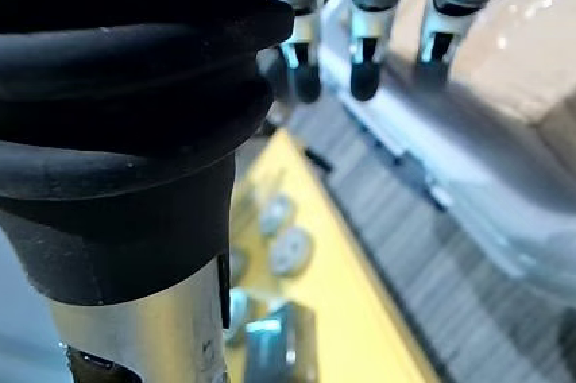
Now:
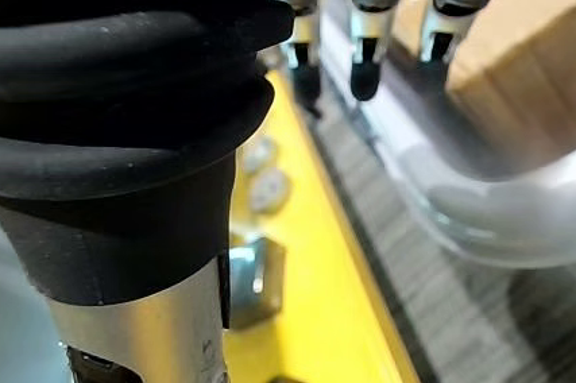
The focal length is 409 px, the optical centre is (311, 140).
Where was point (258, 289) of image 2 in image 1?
[291, 361]
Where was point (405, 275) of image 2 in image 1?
[442, 331]
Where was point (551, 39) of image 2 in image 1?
out of view
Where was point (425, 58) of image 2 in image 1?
on the gripper
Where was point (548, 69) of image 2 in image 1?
out of view
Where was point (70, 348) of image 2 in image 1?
on the gripper
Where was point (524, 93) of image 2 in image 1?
out of view
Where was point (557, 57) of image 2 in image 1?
out of view
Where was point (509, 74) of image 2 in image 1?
out of view
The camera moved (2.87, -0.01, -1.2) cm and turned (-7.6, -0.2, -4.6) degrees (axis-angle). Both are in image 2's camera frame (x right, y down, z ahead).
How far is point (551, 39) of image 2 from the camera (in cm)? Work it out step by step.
In image 1: out of view, so can't triangulate
Depth ≈ 16.2 cm
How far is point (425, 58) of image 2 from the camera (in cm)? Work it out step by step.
In image 1: it moves with the camera, so can't triangulate
Depth ≈ 14.0 cm
